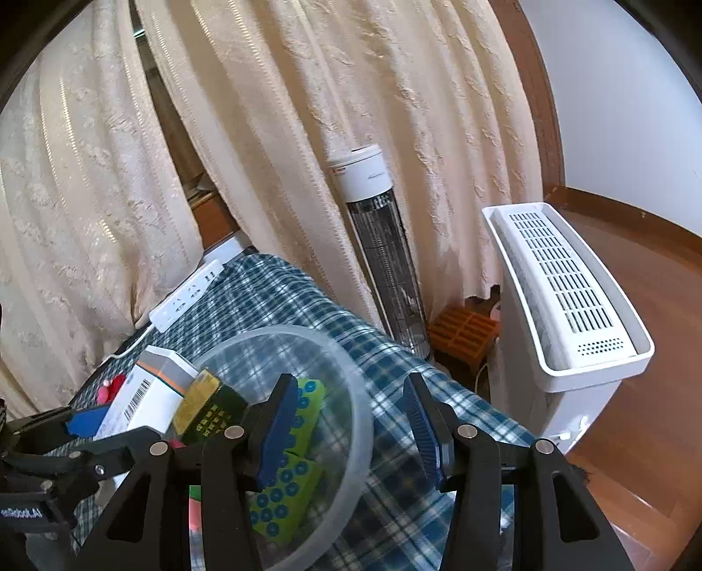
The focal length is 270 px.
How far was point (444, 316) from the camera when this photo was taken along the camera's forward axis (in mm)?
1056

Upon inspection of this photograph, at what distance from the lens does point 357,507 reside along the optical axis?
12.6 cm

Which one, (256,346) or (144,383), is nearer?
(144,383)

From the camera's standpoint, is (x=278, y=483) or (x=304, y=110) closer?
(x=278, y=483)

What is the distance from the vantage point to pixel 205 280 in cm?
47.9

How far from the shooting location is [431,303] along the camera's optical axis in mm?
948

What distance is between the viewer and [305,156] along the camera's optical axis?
0.415 metres

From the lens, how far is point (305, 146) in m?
0.407

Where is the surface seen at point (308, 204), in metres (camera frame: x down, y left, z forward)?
(-0.198, 0.083, 0.482)

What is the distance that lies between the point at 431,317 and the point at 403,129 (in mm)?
676

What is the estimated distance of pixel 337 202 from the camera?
522 mm

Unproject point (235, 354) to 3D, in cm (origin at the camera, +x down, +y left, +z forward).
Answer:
(4.6, 11.9, 25.5)

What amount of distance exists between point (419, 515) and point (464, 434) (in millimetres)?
79

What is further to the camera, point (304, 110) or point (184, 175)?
point (184, 175)

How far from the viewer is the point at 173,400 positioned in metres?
0.109

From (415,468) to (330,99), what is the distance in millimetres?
659

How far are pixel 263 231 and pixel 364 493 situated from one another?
55.2 cm

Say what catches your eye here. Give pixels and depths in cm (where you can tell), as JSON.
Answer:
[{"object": "medicine box", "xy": [144, 395], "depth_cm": 10.0}, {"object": "white heater", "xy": [566, 298], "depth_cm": 32.6}, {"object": "tower heater", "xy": [377, 246], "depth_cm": 59.4}, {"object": "bowl", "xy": [351, 408]}]
